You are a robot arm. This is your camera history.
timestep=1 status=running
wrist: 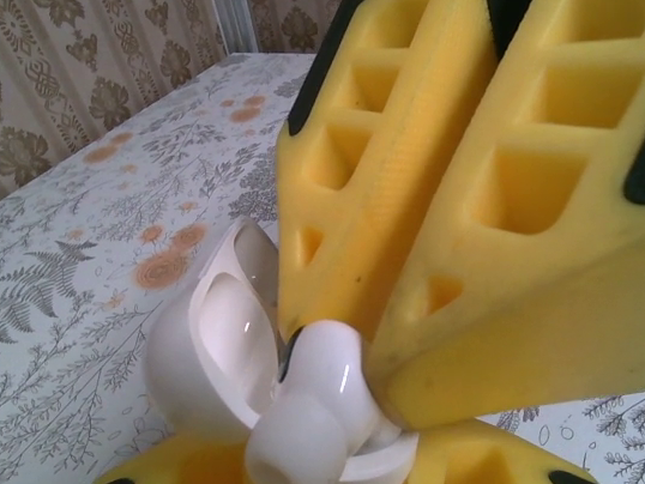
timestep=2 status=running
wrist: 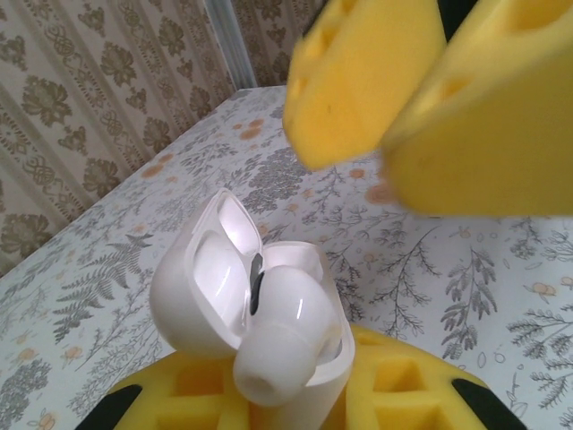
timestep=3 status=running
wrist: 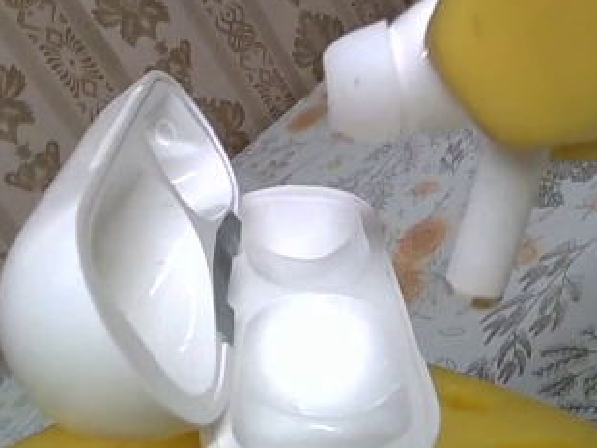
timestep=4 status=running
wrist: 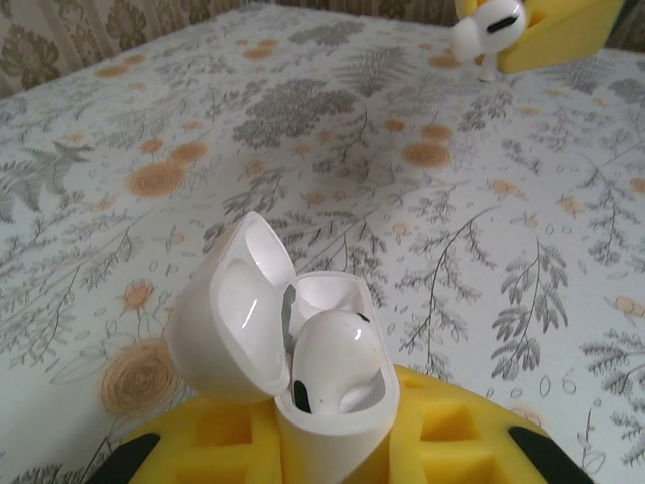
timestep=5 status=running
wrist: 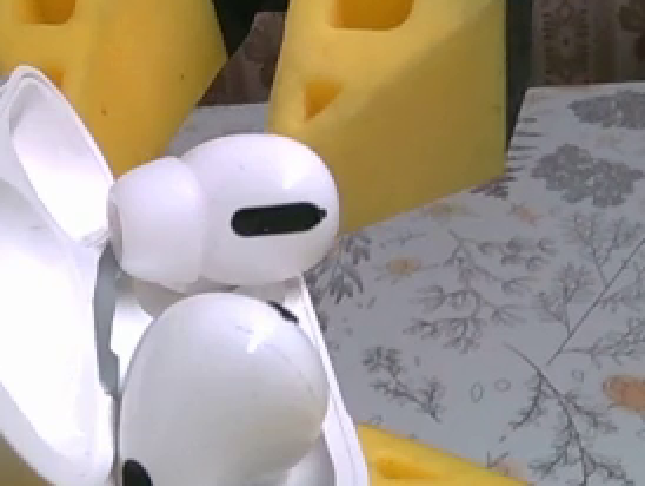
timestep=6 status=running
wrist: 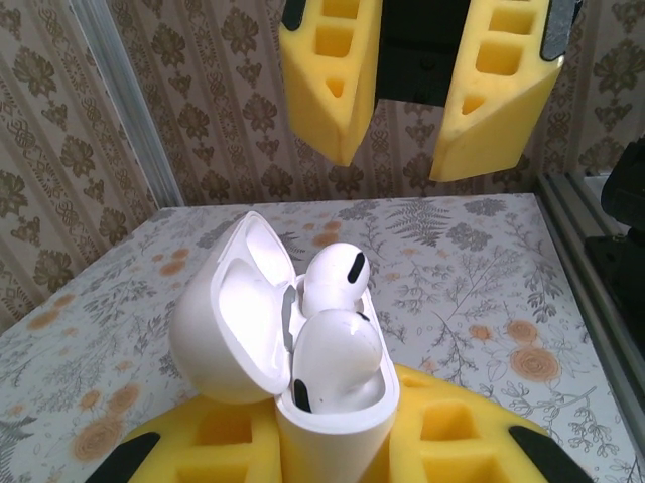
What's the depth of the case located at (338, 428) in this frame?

about 2.3 in

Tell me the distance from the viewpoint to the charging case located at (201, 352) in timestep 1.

about 2.1 in

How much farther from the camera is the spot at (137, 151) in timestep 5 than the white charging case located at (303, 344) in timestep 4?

2.7 in

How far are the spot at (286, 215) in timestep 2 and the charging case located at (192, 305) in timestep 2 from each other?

about 14.0 in

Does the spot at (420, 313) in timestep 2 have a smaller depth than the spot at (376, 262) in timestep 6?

yes

